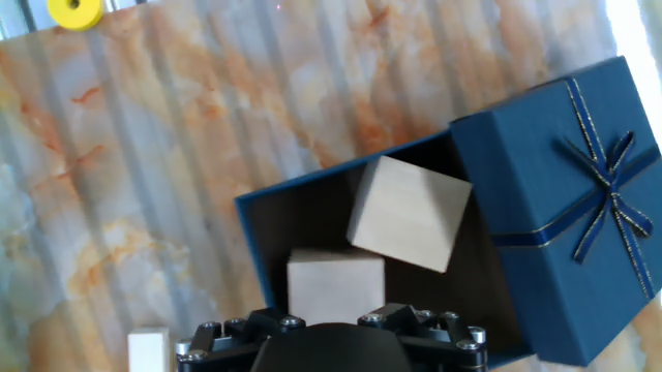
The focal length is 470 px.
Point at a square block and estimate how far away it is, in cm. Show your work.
Position in the image: (408, 212)
Edge pixels: (393, 258), (422, 167)
Size in the image = √((422 - 393)² + (258 - 167)²) = 96 px
True size ≈ 5.9 cm
Depth = focal length · true size / size in the image = 470 · 5.9 / 96 = 28.9 cm
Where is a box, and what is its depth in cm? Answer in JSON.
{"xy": [504, 150], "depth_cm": 25.5}
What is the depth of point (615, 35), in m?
0.353
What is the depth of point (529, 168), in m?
0.259
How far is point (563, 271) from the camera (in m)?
0.261
